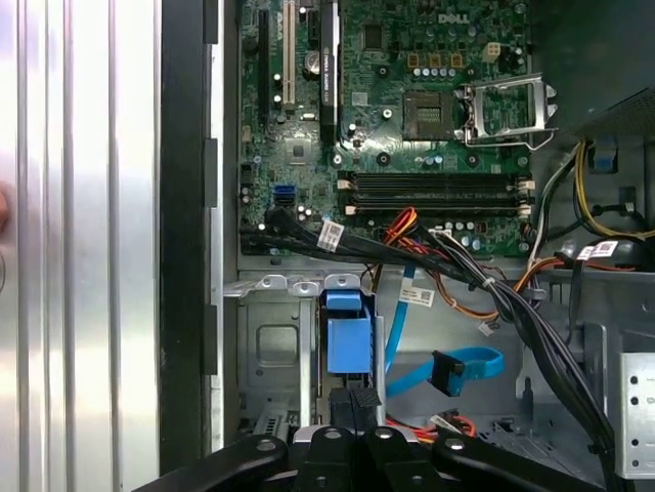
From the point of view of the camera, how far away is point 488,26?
1.124 feet

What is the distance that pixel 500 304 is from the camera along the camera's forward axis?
0.270m

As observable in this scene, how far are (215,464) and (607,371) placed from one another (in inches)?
10.05

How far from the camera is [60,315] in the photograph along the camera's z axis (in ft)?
1.153

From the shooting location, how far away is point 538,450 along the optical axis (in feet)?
1.022

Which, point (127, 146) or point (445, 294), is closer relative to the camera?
point (445, 294)

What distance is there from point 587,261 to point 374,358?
0.167 metres

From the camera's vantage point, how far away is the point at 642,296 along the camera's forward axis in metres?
0.224

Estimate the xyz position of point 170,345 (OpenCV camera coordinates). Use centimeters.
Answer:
(-6.8, 4.2, 17.8)

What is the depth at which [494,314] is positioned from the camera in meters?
0.331

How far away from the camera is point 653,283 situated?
0.214 m

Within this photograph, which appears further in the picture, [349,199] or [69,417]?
[69,417]

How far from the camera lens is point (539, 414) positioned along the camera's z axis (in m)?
0.332

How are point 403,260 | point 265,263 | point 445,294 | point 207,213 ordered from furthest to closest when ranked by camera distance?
point 265,263 > point 445,294 > point 403,260 > point 207,213

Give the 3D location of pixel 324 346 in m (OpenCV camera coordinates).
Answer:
(0.000, 0.048, 0.201)

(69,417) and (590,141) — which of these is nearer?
(590,141)

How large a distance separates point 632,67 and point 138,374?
424mm

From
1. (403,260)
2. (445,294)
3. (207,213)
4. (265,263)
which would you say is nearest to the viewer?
(207,213)

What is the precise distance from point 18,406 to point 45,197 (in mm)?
183

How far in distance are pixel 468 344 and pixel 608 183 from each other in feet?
0.613

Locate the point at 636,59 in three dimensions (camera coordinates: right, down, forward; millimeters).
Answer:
(184, -113, 238)

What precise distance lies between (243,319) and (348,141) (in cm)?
17.5

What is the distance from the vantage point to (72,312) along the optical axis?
35.2cm
